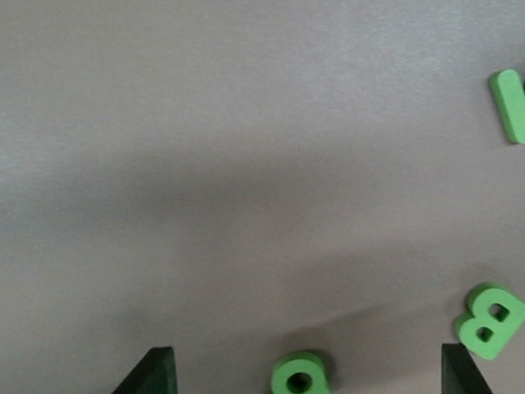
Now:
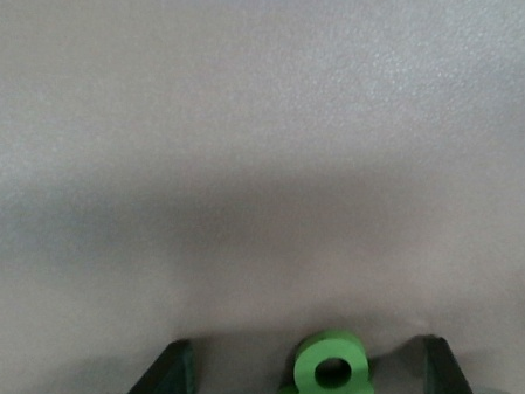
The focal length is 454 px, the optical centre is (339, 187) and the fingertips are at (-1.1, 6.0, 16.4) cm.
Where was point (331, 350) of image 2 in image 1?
[297, 367]
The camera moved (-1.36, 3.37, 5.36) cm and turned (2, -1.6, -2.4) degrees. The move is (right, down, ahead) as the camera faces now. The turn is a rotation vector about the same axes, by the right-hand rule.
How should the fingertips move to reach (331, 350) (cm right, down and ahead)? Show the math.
In image 1: (297, 367)
Lens distortion: small
Corrected for the turn = (297, 367) rotated by (-2, 1.6, 2.4) degrees = (301, 383)
Shift in y = 383 - 350 = 33 px
Pixels from centre = 383 - 187 = 196 px
Depth = (focal length × move down - pixels from centre × move ahead) / shift = (454 × 3.37 - 196 × 5.36) / 33 = (1529.98 - 1050.56) / 33 = 479.42 / 33 = 14.5 cm
Right of the camera = (x - centre x) × depth / focal length = (331 - 339) × 14.5 / 454 = -0.3 cm
Down from the camera = (y - centre y) × depth / focal length = (350 - 187) × 14.5 / 454 = 5.2 cm
Offset = (right, down, depth) - fingertips = (-0.3, 5.2, 14.5) - (-1.1, 6.0, 16.4) = (0.8, -0.8, -1.9) cm
Is that point where the fingertips would close? yes
